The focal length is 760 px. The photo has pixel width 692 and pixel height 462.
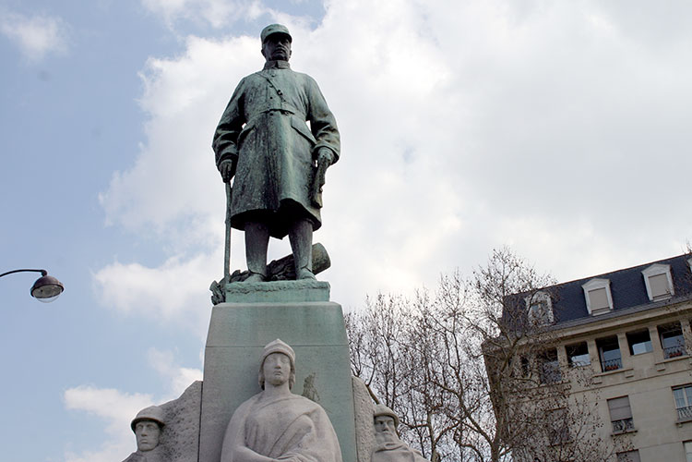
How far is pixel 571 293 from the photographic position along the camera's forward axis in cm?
3753

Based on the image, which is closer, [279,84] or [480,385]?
[279,84]

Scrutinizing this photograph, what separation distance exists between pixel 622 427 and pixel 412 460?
26.7m

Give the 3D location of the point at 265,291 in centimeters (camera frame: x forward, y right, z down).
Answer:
(625, -66, 50)

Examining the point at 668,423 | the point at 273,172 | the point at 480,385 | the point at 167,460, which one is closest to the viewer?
the point at 167,460

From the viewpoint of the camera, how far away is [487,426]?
20016 mm

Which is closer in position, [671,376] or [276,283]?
[276,283]

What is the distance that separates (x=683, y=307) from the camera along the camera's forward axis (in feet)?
94.1

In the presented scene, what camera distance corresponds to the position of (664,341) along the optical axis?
32.9 metres

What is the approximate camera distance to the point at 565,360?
29.0 meters

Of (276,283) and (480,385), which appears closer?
(276,283)

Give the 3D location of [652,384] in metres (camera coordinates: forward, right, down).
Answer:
(31.62, 12.73, 6.37)

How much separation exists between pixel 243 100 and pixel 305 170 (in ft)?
3.37

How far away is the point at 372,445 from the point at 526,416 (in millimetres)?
14917

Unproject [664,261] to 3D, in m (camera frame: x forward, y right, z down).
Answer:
(37.00, 15.47, 1.46)

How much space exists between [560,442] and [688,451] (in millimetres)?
12933

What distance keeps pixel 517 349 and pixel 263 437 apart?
17.5m

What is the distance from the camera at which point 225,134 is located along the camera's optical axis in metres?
7.27

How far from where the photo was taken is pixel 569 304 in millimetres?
36969

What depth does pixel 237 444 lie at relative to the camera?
5125 millimetres

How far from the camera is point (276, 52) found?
301 inches

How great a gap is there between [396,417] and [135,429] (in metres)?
2.04

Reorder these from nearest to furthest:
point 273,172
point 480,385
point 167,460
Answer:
point 167,460 < point 273,172 < point 480,385
